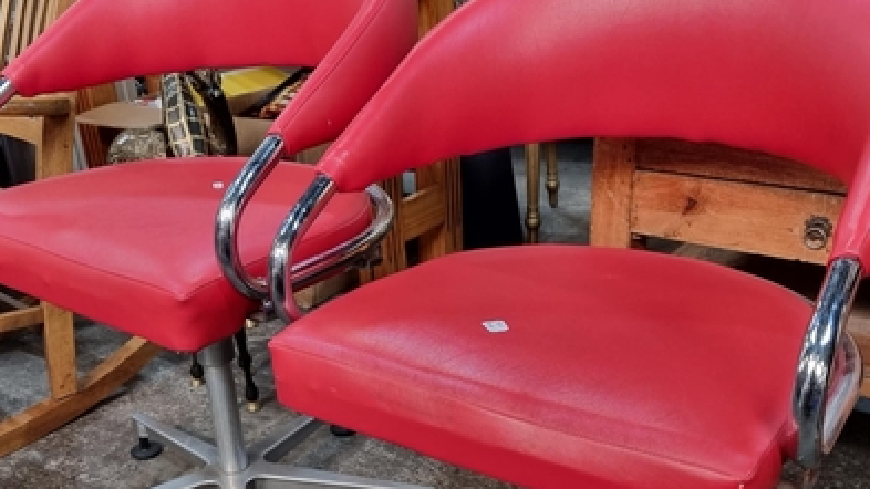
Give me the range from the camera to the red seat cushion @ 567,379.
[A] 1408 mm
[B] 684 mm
[A]
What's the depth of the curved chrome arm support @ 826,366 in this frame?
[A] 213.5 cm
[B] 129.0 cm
[B]
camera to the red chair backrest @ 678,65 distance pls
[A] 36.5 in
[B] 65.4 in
[B]
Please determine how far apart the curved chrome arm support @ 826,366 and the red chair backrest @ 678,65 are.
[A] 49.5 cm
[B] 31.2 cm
[A]
